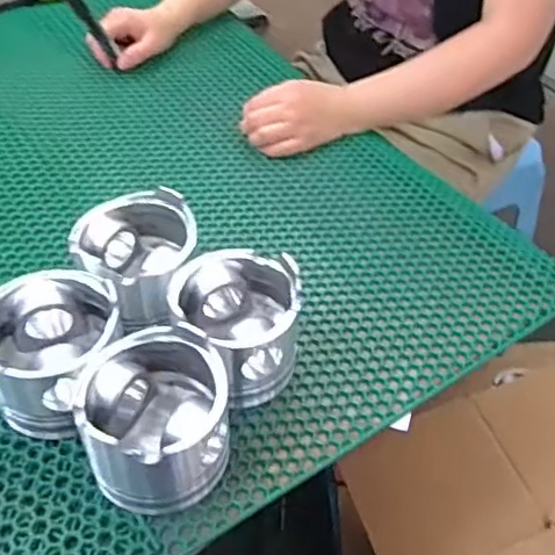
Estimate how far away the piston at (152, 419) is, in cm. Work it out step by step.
Edges: (152, 326), (151, 514)
Real size ≈ 12.4 cm
Size in pixels = √((152 - 151)² + (514 - 326)²) = 188 px
Focal length ≈ 670 px
Depth = focal length · real size / size in pixels = 670 · 12.4 / 188 = 44.2 cm
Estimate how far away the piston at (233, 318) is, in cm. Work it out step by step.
Edges: (233, 248), (233, 408)
Real size ≈ 12.0 cm
Size in pixels = 408 - 248 = 160 px
Depth = focal length · real size / size in pixels = 670 · 12.0 / 160 = 50.2 cm
